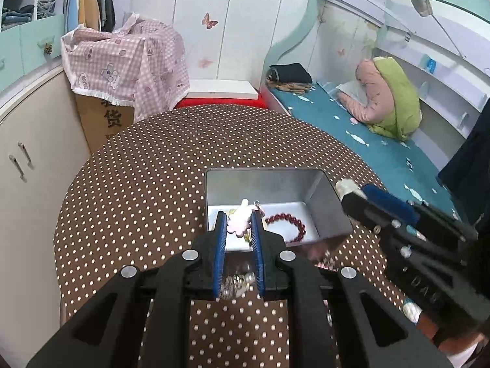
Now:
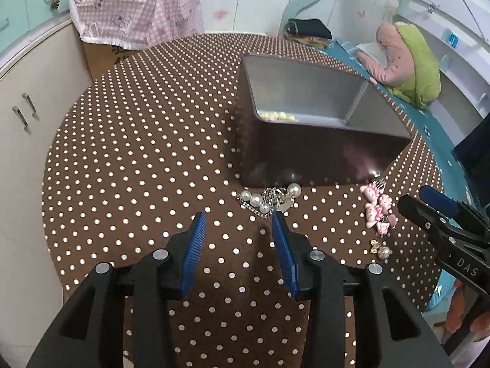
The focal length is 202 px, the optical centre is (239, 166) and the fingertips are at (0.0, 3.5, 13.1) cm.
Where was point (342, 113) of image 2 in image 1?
[303, 194]
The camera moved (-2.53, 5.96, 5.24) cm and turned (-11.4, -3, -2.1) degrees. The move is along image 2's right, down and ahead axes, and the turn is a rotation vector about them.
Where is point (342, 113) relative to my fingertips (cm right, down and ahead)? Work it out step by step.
Match in image 1: (303, 194)
Lens distortion: too large to triangulate
Depth ≈ 22.1 cm
Right of the camera ≈ 12.8 cm
Down from the camera ≈ -6.6 cm
From the fingertips = (right, down, depth) - fingertips = (12.8, -6.6, 22.1) - (0.0, 3.5, 13.1) = (12.8, -10.1, 9.0) cm
Is that point where the fingertips would close? no
